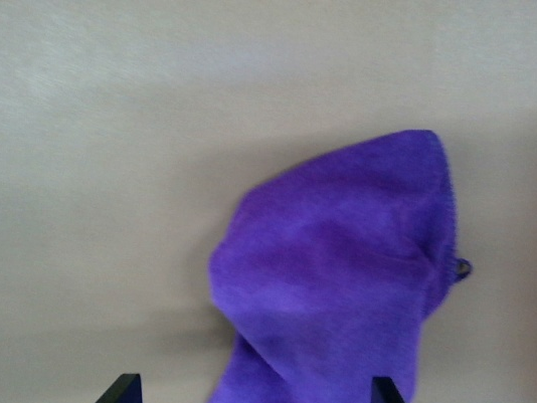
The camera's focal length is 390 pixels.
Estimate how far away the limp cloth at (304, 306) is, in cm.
18.9
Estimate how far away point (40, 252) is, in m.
0.196
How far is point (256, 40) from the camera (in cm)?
17.8
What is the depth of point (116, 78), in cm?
17.6
